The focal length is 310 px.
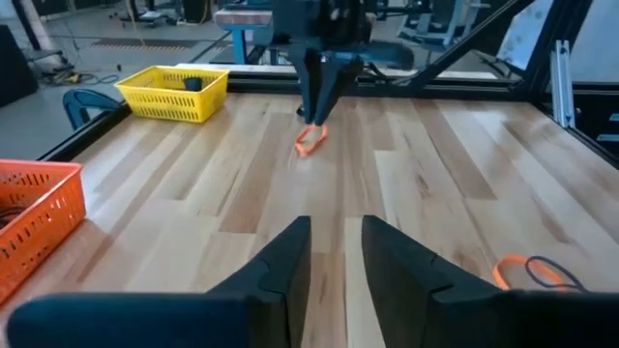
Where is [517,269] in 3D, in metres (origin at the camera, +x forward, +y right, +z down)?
(0.276, 0.183, 0.082)

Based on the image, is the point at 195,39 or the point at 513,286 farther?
the point at 195,39

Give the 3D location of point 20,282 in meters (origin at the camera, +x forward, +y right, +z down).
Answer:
(0.260, -0.243, 0.089)

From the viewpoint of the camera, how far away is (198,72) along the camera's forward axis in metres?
0.562

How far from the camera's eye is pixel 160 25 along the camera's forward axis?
517.6cm

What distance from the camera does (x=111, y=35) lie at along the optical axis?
465.7 centimetres

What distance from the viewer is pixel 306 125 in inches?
19.81

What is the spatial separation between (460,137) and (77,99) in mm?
611

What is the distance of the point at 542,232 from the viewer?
12.32 inches

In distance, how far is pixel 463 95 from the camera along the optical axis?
596mm

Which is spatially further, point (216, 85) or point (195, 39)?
point (195, 39)

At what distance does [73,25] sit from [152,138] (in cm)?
588.4

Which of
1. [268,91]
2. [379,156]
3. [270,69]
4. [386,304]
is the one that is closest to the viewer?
[386,304]

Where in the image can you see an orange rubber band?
[309, 141]

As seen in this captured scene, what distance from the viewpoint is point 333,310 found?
24.4 centimetres

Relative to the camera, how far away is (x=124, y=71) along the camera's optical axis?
338.2 cm

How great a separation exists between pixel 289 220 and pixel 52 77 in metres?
4.106

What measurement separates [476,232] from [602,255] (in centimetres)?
11.0
